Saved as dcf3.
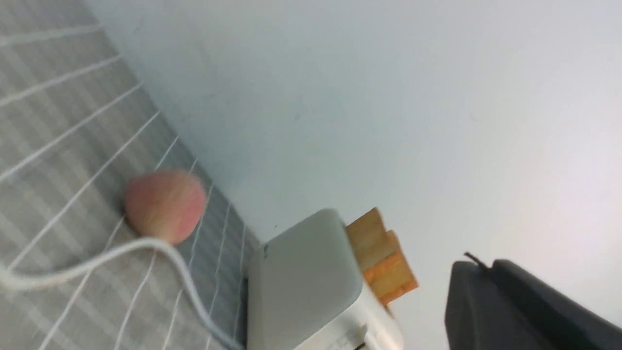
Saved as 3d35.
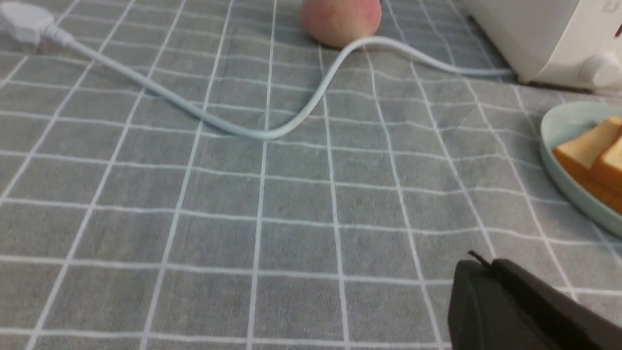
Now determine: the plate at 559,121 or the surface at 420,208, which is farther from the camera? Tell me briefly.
My answer is the plate at 559,121.

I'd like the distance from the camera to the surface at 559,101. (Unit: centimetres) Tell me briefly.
The depth is 41.3 cm.

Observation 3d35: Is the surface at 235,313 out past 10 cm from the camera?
Yes.

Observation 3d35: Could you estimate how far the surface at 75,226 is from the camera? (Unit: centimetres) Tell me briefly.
The depth is 22.3 cm.

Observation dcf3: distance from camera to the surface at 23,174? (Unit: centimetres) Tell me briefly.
Roughly 34.5 cm from the viewpoint.

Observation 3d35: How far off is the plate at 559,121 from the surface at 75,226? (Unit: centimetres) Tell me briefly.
It's about 37.2 cm.

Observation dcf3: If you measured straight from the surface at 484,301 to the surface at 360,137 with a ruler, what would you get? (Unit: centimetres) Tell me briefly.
It comes to 70.5 cm.

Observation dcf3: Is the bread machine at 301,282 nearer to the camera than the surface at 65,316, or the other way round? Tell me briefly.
Closer: the surface at 65,316

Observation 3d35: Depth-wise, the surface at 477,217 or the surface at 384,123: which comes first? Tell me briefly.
The surface at 477,217 sits closer.

